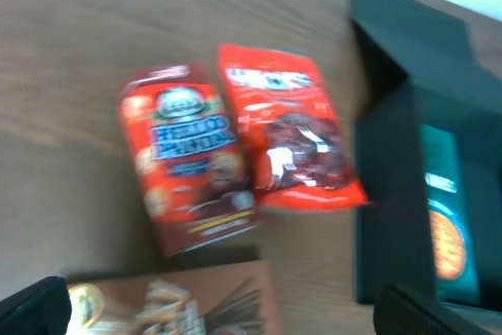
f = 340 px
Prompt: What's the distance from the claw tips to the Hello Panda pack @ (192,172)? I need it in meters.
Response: 0.150 meters

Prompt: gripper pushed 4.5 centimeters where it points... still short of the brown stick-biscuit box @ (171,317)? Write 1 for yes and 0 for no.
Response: 1

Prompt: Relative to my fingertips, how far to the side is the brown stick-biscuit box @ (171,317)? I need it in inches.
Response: Left 1.2 inches

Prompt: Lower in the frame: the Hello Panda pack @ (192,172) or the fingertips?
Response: The fingertips

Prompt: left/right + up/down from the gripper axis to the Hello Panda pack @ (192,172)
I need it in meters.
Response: Left 0.019 meters / down 0.029 meters

